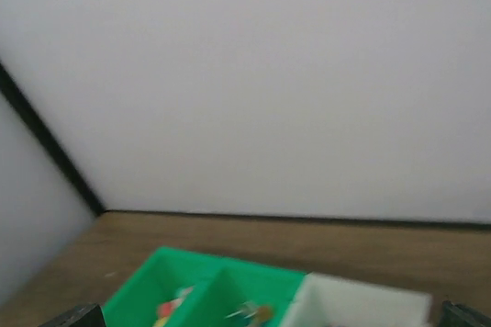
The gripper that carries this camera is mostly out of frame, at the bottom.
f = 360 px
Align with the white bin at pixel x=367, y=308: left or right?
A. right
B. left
A.
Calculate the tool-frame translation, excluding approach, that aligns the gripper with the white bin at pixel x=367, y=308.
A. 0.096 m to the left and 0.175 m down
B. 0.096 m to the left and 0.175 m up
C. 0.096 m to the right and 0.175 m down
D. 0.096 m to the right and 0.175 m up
C.
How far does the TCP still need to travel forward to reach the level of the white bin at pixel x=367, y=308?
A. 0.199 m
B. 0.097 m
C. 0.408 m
A.
